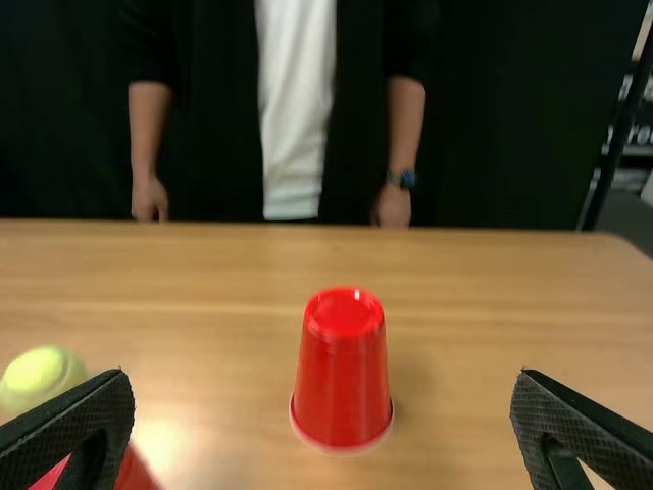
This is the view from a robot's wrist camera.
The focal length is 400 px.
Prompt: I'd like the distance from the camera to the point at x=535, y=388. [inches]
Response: The camera is 3.3 inches from the point at x=535, y=388.

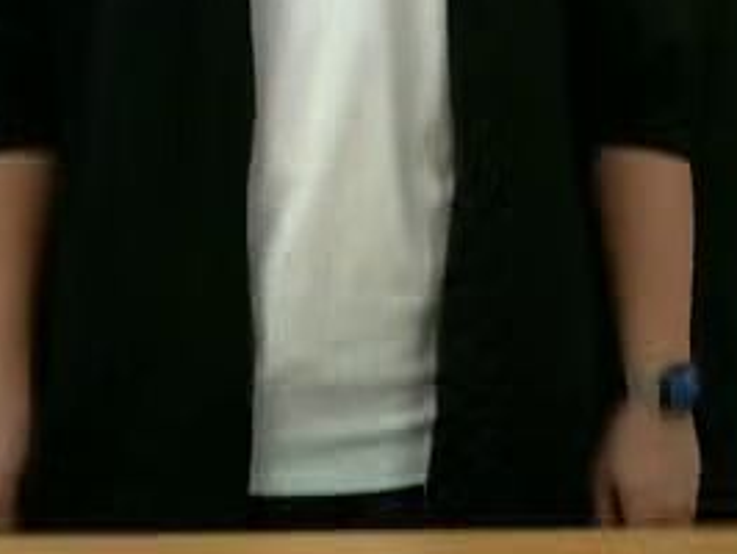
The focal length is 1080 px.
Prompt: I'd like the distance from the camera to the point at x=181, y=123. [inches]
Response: The camera is 26.8 inches from the point at x=181, y=123.

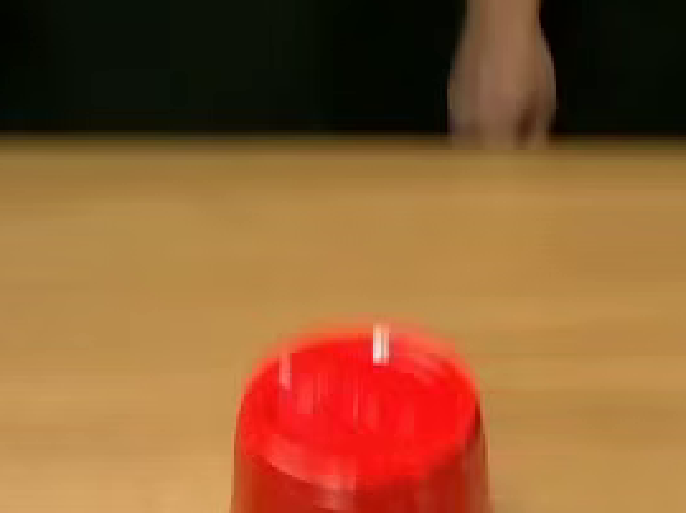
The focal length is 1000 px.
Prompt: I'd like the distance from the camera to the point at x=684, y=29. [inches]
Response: The camera is 25.7 inches from the point at x=684, y=29.

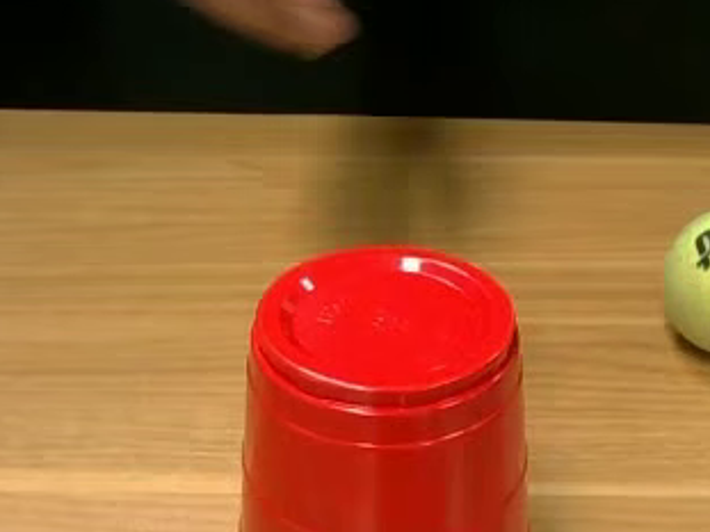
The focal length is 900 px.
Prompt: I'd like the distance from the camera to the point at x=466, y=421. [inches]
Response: The camera is 7.9 inches from the point at x=466, y=421.

